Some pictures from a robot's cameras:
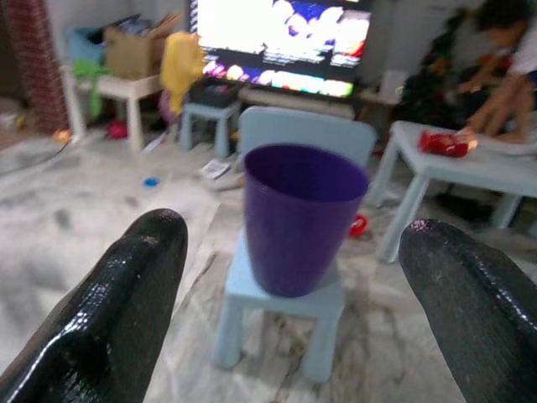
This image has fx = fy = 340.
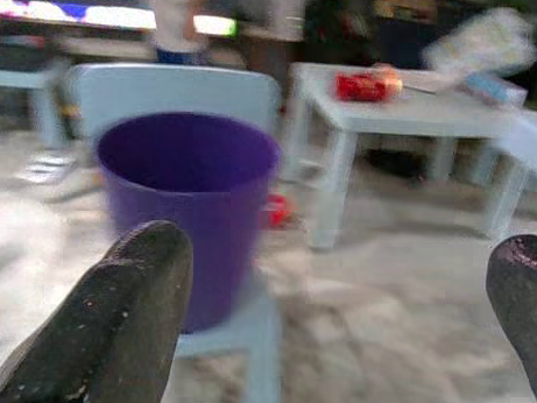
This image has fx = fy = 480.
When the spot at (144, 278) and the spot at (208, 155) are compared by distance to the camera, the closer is the spot at (144, 278).
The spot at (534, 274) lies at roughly 0.082 m from the camera.
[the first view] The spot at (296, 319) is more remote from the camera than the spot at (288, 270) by 0.349 m.
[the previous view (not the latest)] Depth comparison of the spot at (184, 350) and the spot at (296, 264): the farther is the spot at (184, 350).
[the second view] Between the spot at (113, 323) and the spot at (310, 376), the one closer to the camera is the spot at (113, 323).
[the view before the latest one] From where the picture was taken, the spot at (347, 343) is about 1.089 m away.
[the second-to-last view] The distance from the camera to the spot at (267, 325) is 1.113 m.
